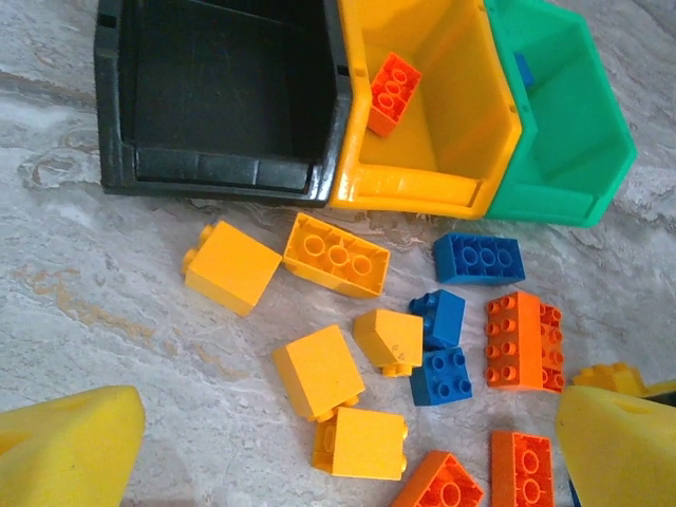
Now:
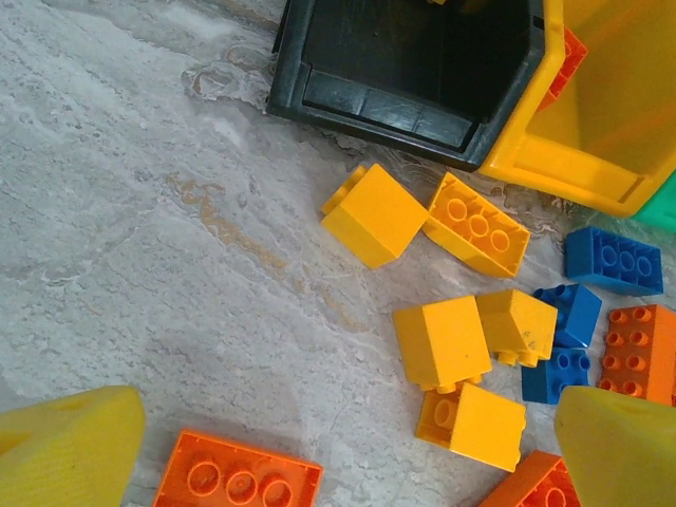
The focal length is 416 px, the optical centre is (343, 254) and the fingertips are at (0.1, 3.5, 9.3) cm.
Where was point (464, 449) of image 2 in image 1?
[346, 470]
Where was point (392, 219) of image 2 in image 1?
[243, 270]
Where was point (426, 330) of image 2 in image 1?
[293, 366]
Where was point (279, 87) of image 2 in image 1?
[108, 169]
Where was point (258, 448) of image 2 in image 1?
out of view
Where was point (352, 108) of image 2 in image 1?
[188, 174]
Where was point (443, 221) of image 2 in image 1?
[300, 259]
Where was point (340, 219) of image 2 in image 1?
[195, 278]
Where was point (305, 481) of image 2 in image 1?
out of view
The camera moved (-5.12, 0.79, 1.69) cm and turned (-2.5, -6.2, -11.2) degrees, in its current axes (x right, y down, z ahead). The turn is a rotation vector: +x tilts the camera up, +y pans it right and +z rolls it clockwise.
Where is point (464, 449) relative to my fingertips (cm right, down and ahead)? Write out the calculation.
Match in image 1: (346, 470)
Lens distortion: small
With the camera's turn undone = (346, 470) rotated by (2.5, 6.2, 11.2) degrees = (351, 449)
Disparity in x = 351 - 464 = -113 px
Pixels from centre = 351 - 343 = 8 px
Depth = (focal length * move right - pixels from centre * move ahead) / disparity = (416 * (-5.12) - 8 * 1.69) / (-113) = (-2129.92 - 13.52) / (-113) = -2143.44 / (-113) = 19.0 cm
Right of the camera: about 5.6 cm
Down from the camera: about 9.0 cm
Offset = (right, down, depth) - fingertips = (5.6, 9.0, 19.0) - (0.1, 3.5, 9.3) = (5.5, 5.5, 9.7) cm
Between the fingers? no
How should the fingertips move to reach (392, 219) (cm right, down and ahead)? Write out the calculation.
Match in image 1: (243, 270)
Lens distortion: small
With the camera's turn undone = (243, 270) rotated by (2.5, 6.2, 11.2) degrees = (290, 237)
Disparity in x = 290 - 392 = -102 px
Pixels from centre = 290 - 343 = -53 px
Depth = (focal length * move right - pixels from centre * move ahead) / disparity = (416 * (-5.12) - (-53) * 1.69) / (-102) = (-2129.92 - (-89.57)) / (-102) = -2040.35 / (-102) = 20.0 cm
Right of the camera = (x - centre x) * depth / focal length = (392 - 343) * 20.0 / 416 = 2.4 cm
Down from the camera = (y - centre y) * depth / focal length = (219 - 254) * 20.0 / 416 = -1.7 cm
Offset = (right, down, depth) - fingertips = (2.4, -1.7, 20.0) - (0.1, 3.5, 9.3) = (2.3, -5.2, 10.7) cm
Between the fingers? no
